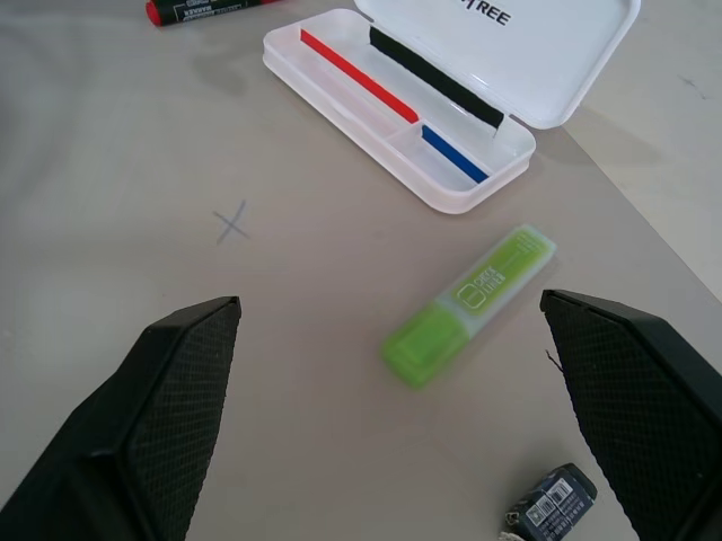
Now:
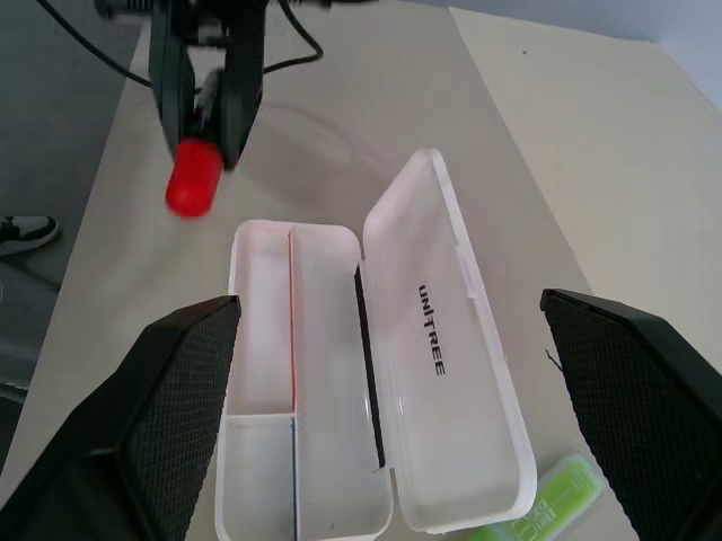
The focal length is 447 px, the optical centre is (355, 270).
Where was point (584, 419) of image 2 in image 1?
on the gripper
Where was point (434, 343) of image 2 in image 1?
moved
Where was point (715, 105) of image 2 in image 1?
out of view
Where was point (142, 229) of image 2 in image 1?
[23, 123]
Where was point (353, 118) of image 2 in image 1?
out of view
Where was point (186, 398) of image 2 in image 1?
on the gripper
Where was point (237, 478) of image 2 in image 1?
[155, 313]
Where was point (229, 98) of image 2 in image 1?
out of view
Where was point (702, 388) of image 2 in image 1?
on the gripper
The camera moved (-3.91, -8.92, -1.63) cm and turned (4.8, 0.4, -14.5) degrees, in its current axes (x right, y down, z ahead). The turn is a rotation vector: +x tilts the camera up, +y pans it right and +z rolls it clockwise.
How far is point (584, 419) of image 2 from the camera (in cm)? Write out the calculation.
Match in image 1: it moves with the camera, so can't triangulate
Estimated depth ≈ 8.3 cm
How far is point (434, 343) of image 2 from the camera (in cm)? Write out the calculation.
Match in image 1: it moved, so can't triangulate
Estimated depth ≈ 22.1 cm
